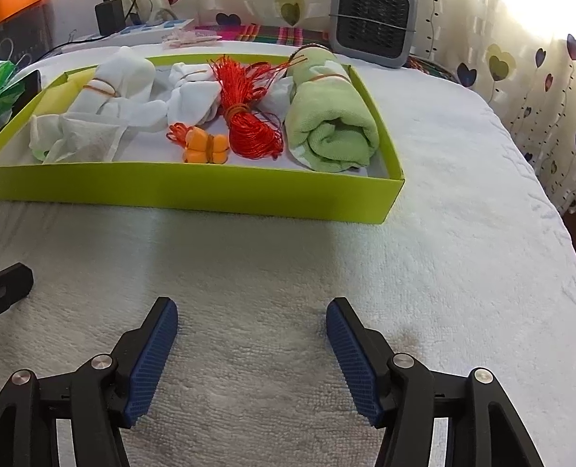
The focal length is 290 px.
Q: I want to know how far the rolled green towel at pixel [327, 119] is from the camera.
A: 144 millimeters
Q: What's the camera depth reading for the spot at [175, 66]?
A: 196 millimeters
Q: How far does the rolled green towel at pixel [327, 119] sit from the spot at [472, 329]?
A: 133 millimeters
Q: The spot at [210, 78] and the spot at [451, 250]: distance?
A: 192 millimeters
Q: How do the spot at [42, 182] and the spot at [210, 78] compare, which is closer to the camera?
A: The spot at [42, 182]
Q: between the spot at [451, 250] and the spot at [385, 314] which is further from camera
A: The spot at [451, 250]
